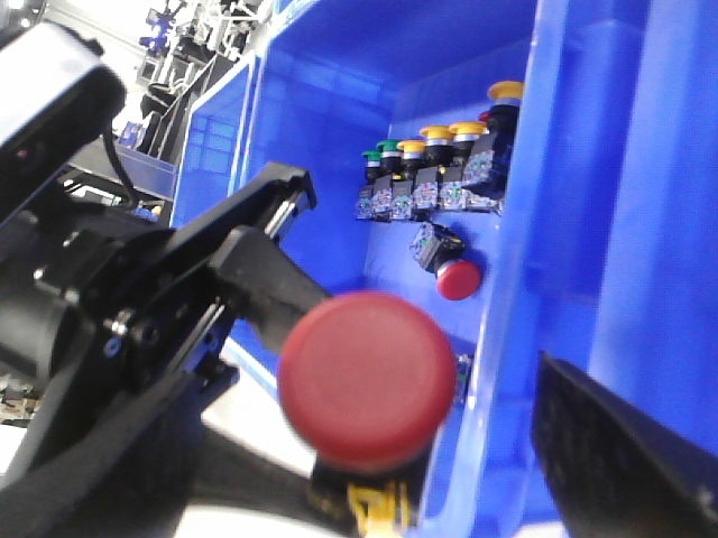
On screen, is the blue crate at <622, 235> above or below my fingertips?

above

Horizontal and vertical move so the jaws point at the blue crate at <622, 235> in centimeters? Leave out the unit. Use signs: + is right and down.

(7.5, -2.0)

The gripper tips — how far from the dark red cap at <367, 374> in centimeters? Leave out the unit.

1.7

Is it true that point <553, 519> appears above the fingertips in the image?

no

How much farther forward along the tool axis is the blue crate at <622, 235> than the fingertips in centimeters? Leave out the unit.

5.3

